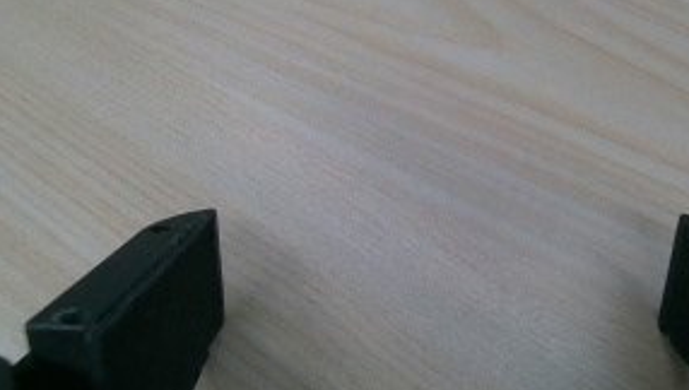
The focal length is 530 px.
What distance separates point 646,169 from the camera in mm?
112

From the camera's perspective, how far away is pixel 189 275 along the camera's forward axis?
77mm

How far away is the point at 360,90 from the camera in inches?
5.07

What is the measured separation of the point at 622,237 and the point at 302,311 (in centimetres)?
6.8

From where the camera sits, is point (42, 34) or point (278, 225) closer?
point (278, 225)

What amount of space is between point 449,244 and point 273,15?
80mm

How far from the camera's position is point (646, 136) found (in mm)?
117

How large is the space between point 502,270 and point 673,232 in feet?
0.126

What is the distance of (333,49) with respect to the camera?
5.34 inches

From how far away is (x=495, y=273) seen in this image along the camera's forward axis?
4.07 inches

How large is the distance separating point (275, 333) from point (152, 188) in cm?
4.4

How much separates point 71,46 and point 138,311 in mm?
103

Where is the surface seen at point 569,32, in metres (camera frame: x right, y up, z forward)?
(0.060, 0.043, 0.134)

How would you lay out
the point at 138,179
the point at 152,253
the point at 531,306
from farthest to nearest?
the point at 138,179 → the point at 531,306 → the point at 152,253

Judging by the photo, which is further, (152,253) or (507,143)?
(507,143)

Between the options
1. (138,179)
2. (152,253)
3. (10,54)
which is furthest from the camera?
(10,54)

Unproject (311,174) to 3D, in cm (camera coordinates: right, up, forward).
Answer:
(-0.7, 0.5, 11.8)

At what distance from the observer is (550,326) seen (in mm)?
97

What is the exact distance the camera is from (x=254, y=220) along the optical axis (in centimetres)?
11.3

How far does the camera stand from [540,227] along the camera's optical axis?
10.8 cm

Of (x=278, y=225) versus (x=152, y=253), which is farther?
(x=278, y=225)

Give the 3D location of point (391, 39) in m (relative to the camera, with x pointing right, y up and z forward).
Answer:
(0.012, 0.040, 0.136)

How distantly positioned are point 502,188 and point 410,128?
2.6 centimetres
